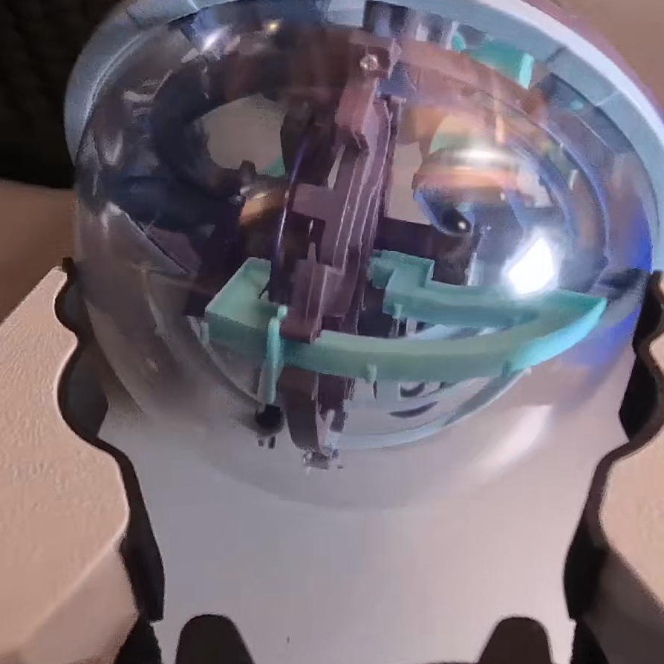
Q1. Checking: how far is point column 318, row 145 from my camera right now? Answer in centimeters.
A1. About 11.4 centimeters.

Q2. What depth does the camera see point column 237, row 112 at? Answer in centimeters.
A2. About 11.6 centimeters.

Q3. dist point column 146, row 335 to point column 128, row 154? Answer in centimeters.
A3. About 3.9 centimeters.

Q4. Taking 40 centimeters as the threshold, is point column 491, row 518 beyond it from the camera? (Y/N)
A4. N.

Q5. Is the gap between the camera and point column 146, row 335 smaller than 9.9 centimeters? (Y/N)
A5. N.

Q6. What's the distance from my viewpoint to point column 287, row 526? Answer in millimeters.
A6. About 225 millimeters.

